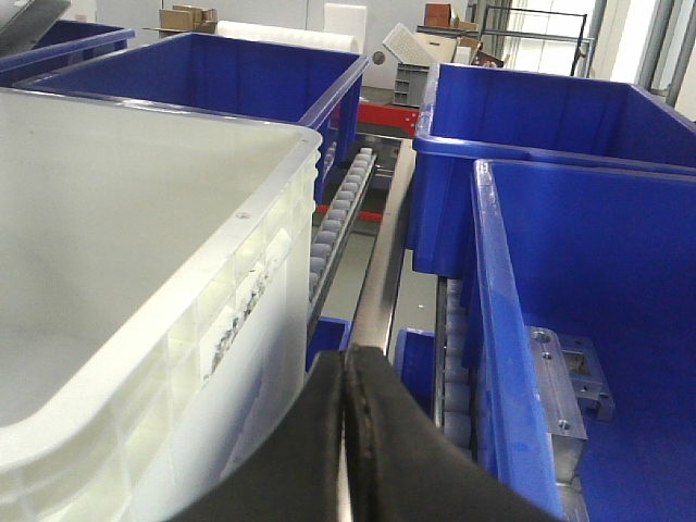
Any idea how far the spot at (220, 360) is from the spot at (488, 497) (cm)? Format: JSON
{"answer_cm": 18.9}
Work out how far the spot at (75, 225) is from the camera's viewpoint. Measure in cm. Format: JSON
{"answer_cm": 44.5}
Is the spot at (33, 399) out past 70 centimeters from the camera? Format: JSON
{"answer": false}
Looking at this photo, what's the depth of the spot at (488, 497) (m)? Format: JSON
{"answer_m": 0.065}
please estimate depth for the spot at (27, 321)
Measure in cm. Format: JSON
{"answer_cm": 48.9}
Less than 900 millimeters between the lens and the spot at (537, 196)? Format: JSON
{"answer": true}
